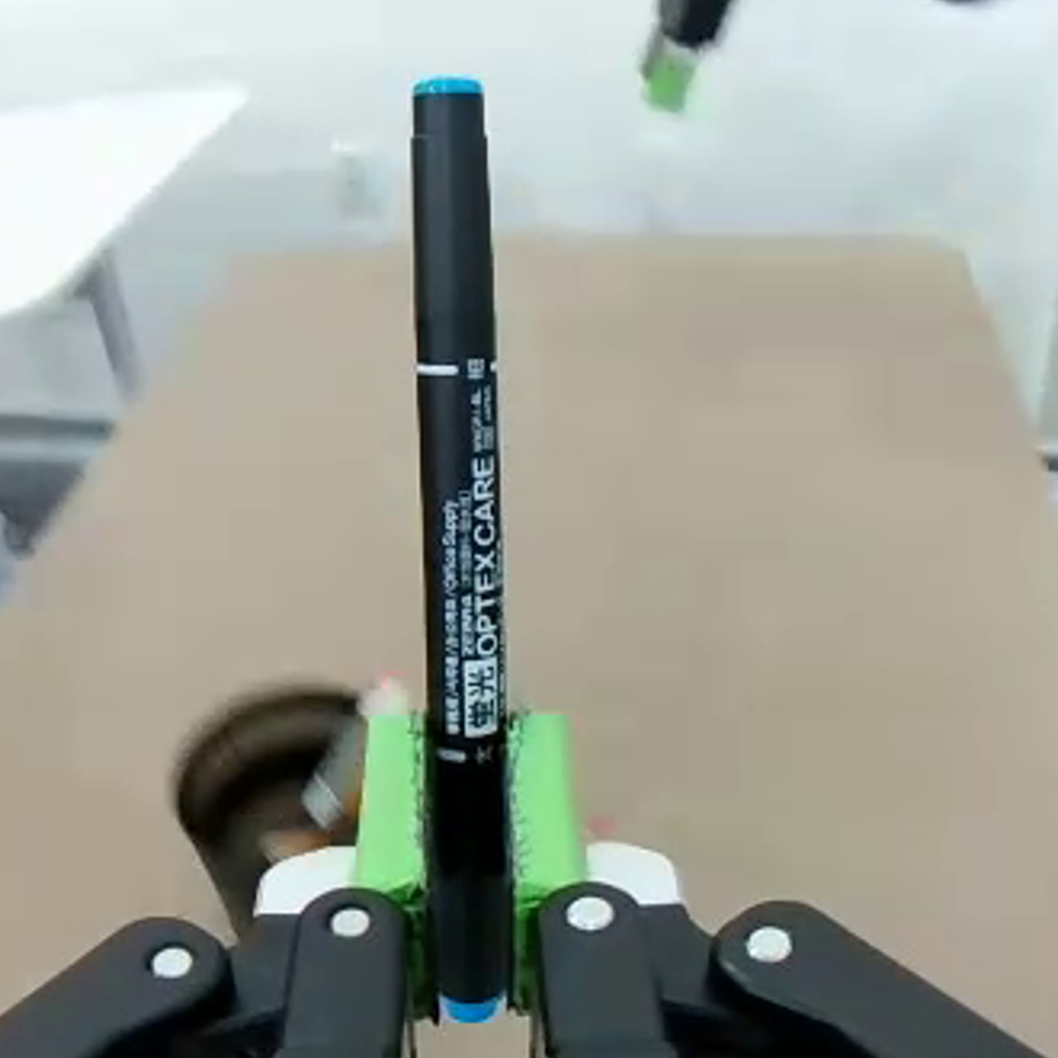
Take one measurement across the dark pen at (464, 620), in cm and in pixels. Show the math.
Real span ≈ 11.4 cm
Endpoints: (454, 81), (473, 1017)
Span in pixels = sqrt((473 - 454)^2 + (1017 - 81)^2) = 936 px
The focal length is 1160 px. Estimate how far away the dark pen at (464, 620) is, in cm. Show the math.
Depth = focal length * real span / span in pixels = 1160 * 11.4 / 936 = 14.1 cm
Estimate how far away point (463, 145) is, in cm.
13.6
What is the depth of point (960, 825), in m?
0.438
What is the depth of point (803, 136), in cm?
171.1
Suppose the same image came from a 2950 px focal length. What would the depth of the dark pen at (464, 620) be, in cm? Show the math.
Depth = focal length * real span / span in pixels = 2950 * 11.4 / 936 = 35.9 cm
